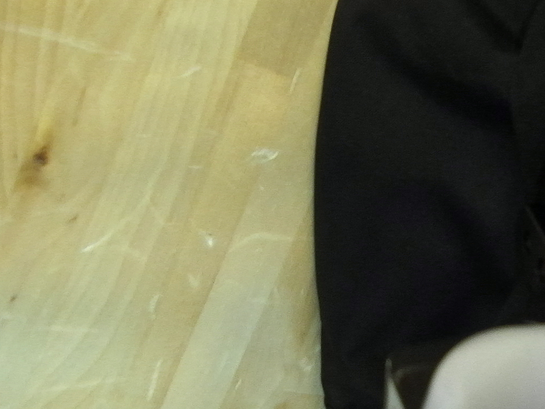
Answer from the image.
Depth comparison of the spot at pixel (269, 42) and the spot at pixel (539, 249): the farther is the spot at pixel (269, 42).
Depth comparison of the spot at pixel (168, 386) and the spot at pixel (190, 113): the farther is the spot at pixel (168, 386).
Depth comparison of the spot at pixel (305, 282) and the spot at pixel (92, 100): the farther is the spot at pixel (305, 282).
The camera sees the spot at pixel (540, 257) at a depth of 125 mm.
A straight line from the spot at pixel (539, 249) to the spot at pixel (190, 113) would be 149 mm long.
